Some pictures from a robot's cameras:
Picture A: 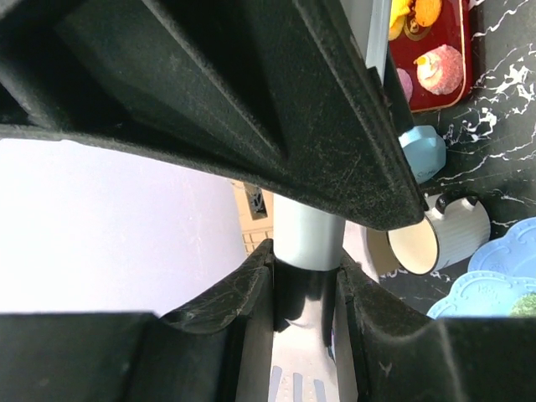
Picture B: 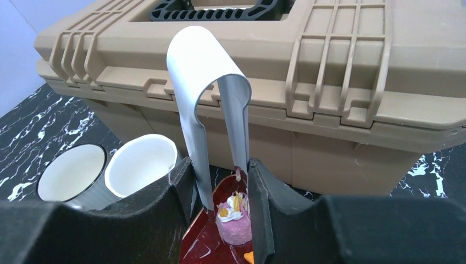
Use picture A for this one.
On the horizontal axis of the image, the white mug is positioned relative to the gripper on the right.
